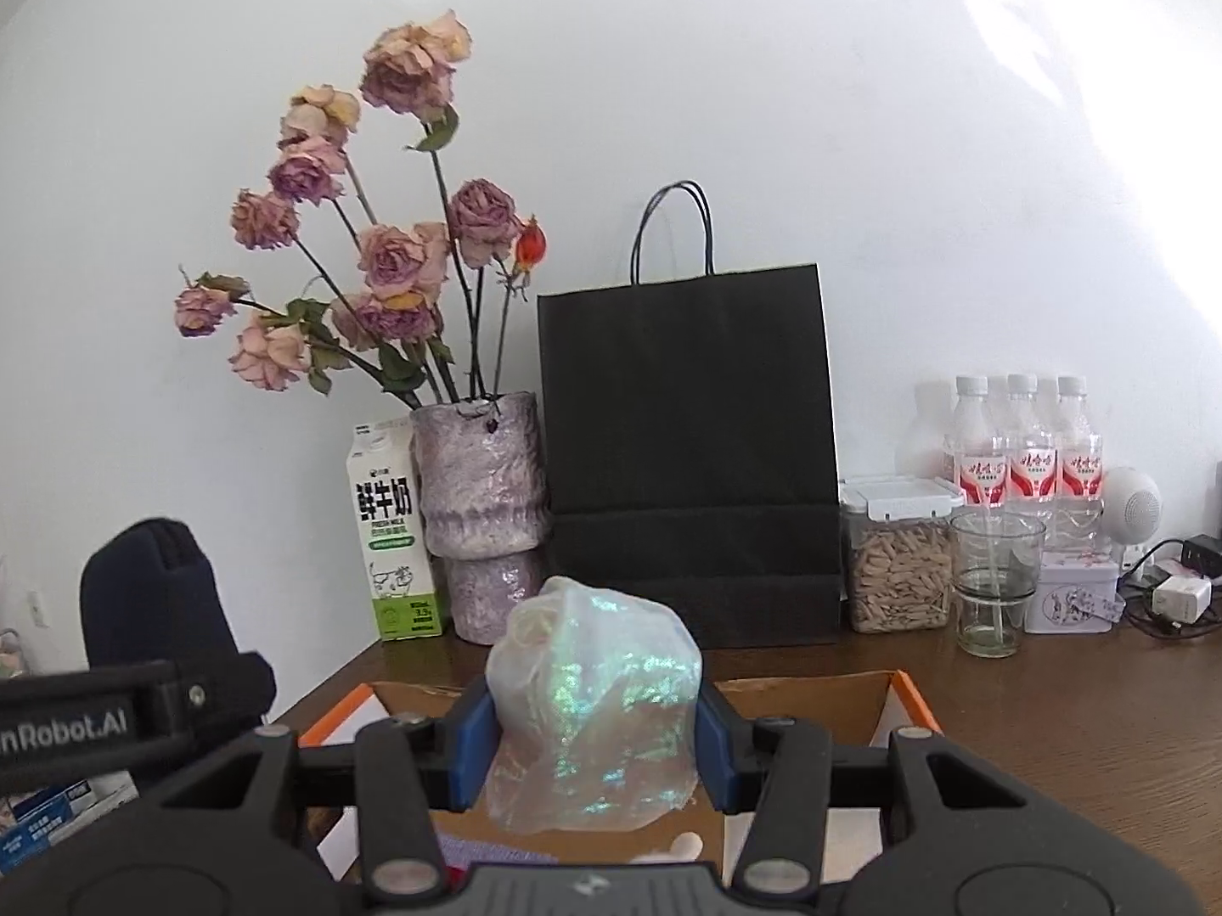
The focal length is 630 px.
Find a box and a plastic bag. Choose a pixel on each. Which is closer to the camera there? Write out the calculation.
Box: at (406, 601), depth ≈ 65.4 cm
Plastic bag: at (594, 673), depth ≈ 12.1 cm
Depths: 12.1 < 65.4
Answer: plastic bag
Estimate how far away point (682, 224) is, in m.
0.571
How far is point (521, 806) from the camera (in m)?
0.121
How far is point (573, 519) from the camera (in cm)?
57.0
